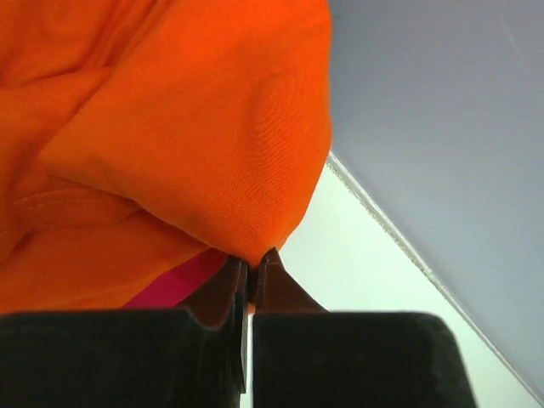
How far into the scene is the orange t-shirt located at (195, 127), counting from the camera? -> 14.6 centimeters.
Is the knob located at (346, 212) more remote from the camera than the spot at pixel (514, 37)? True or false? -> Can't see any knob.
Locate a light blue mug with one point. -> Not in this picture.
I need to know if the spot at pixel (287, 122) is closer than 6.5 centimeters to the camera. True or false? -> False.
